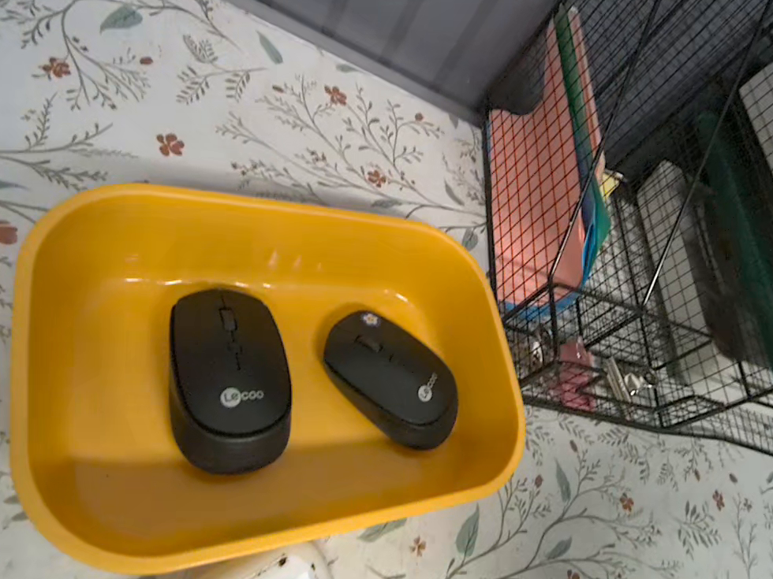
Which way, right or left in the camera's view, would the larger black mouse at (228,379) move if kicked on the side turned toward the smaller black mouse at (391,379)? left
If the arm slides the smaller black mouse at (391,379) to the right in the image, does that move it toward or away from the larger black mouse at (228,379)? away from
